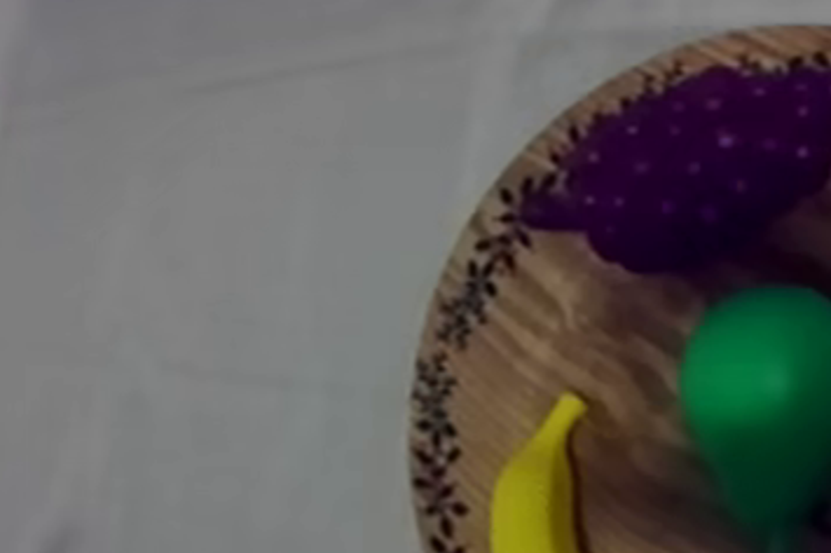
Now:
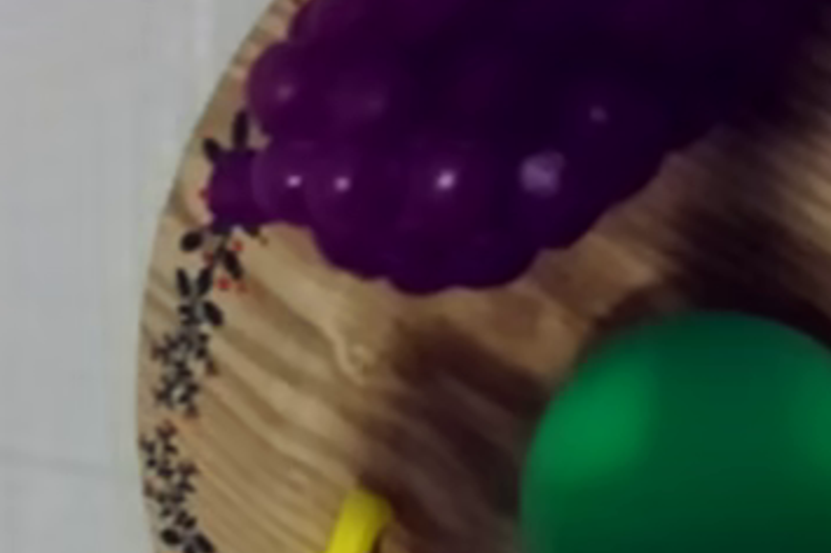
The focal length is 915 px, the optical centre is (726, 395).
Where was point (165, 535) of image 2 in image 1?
[420, 424]
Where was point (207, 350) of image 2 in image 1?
[481, 309]
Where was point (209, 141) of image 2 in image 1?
[504, 190]
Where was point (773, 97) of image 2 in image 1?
[822, 198]
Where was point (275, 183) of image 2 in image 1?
[578, 203]
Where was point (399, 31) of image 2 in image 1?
[655, 138]
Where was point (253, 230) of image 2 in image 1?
[527, 243]
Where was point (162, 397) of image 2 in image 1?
[442, 336]
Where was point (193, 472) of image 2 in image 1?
[453, 383]
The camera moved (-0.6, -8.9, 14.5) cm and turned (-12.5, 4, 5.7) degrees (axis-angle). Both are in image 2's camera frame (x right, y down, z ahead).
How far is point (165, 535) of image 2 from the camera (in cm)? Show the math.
In image 1: (420, 424)
Lens distortion: too large to triangulate
Depth ≈ 20.5 cm
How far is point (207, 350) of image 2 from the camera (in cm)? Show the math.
In image 1: (481, 309)
Lens distortion: too large to triangulate
Depth ≈ 19.2 cm
